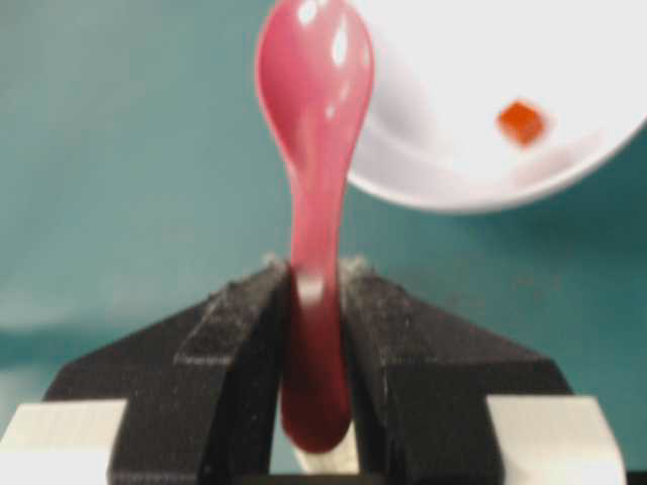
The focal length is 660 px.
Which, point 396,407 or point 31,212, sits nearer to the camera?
point 396,407

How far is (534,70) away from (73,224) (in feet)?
0.889

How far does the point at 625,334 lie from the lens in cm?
26.0

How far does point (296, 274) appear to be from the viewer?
0.146 metres

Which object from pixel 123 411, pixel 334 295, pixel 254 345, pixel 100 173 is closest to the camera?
pixel 123 411

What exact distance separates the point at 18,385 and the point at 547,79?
1.033 ft

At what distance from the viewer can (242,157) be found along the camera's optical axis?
1.206ft

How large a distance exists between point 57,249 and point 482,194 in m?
0.255

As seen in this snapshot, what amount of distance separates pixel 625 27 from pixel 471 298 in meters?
0.127

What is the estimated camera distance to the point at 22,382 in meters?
0.359

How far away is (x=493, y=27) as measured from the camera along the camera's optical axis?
0.318 m

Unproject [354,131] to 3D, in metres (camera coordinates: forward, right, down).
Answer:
(0.158, 0.008, -0.029)

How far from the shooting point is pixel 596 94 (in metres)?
0.275

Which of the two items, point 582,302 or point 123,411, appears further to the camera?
point 582,302

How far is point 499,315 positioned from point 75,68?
33.8 centimetres

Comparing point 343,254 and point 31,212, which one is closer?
point 343,254

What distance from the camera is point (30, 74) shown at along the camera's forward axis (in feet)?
1.541

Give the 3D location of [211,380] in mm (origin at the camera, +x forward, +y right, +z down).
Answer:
(82, -13, 16)

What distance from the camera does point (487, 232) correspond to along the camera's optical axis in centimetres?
29.8

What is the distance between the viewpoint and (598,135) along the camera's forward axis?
252 millimetres

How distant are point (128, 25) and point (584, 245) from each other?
0.337 meters

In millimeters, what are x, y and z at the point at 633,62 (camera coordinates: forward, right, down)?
(258, 123, -75)

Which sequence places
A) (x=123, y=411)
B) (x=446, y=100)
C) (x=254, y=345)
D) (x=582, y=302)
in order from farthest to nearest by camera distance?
1. (x=446, y=100)
2. (x=582, y=302)
3. (x=254, y=345)
4. (x=123, y=411)
